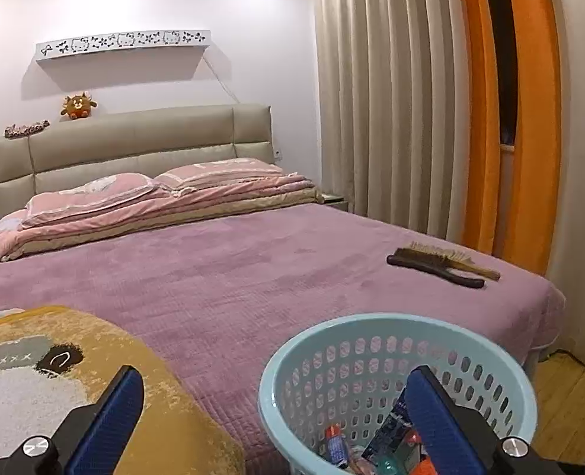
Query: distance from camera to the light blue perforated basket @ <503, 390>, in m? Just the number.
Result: 0.31
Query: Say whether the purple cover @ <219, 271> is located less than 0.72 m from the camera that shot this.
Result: No.
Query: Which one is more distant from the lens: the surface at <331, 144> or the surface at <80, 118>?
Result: surface at <331, 144>
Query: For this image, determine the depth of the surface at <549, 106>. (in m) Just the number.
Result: 1.26
